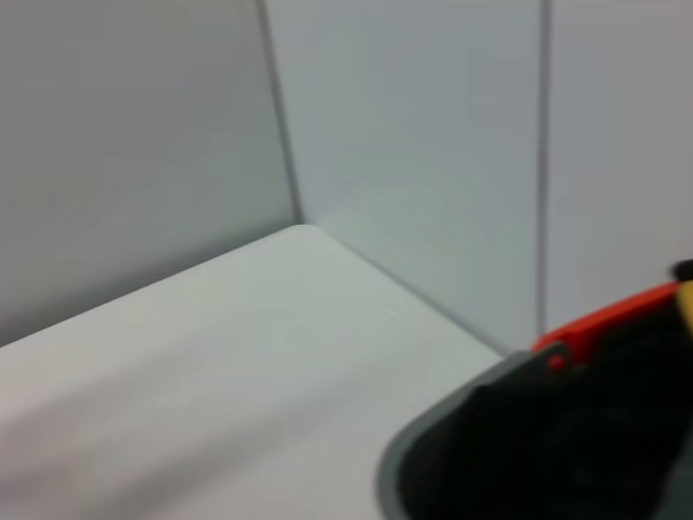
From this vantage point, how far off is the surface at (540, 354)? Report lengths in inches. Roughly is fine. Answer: Approx. 16 inches
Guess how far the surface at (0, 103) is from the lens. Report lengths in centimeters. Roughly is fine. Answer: Approx. 73 centimeters
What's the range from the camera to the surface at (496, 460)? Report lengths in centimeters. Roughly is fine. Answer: Approx. 36 centimeters
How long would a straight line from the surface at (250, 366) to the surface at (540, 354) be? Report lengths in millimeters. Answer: Approx. 384 millimeters
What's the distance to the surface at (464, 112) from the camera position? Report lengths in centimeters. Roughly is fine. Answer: Approx. 60 centimeters
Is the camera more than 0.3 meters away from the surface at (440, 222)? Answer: Yep
